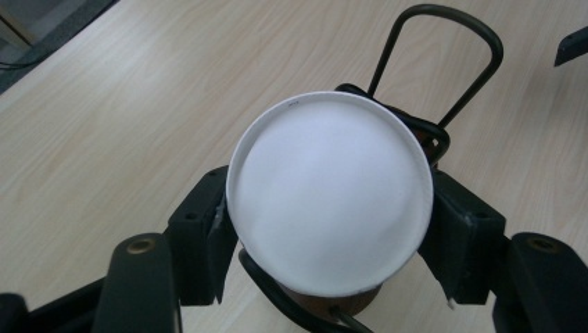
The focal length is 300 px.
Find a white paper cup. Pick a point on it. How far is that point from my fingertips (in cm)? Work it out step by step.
Where the fingertips would meet: at (319, 186), depth ≈ 11.4 cm
White paper cup: at (329, 183), depth ≈ 8.1 cm
Forward = object depth - fingertip depth = 8.1 - 11.4 = -3.3 cm
Right of the fingertips ≈ 0.0 cm
Down from the fingertips ≈ -0.3 cm
Distance = √(forward² + right² + down²) = √((-3.3)² + 0.0² + (-0.3)²) = 3.3 cm
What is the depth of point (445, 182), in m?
0.09
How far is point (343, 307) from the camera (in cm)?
22.3
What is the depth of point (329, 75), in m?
0.32
